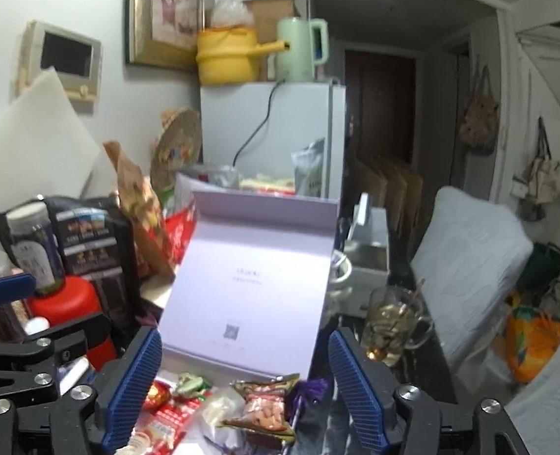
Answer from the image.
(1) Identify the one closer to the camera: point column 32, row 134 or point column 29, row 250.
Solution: Out of point column 32, row 134 and point column 29, row 250, closest to the camera is point column 29, row 250.
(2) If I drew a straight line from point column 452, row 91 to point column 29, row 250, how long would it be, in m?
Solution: The real-world distance between point column 452, row 91 and point column 29, row 250 is approximately 3.43 meters.
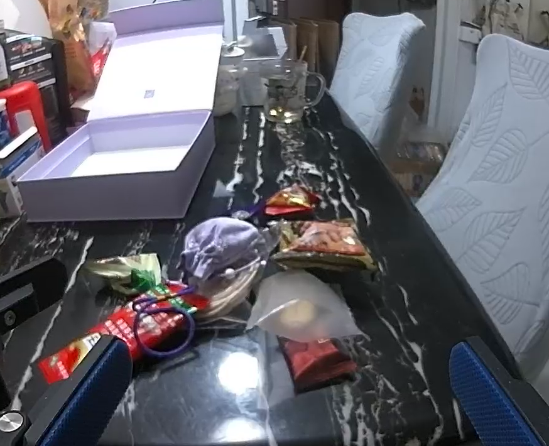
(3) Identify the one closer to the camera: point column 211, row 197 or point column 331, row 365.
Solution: Out of point column 211, row 197 and point column 331, row 365, closest to the camera is point column 331, row 365.
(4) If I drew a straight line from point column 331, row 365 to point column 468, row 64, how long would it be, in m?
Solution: The real-world distance between point column 331, row 365 and point column 468, row 64 is approximately 2.24 meters.
